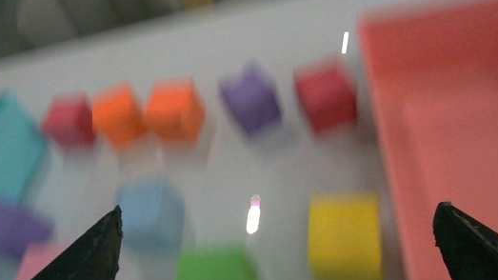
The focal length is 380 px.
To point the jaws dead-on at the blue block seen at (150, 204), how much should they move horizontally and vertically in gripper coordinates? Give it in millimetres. It's 94 millimetres left and 199 millimetres down in the gripper's frame.
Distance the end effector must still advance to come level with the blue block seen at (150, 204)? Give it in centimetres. Approx. 23.2 centimetres.
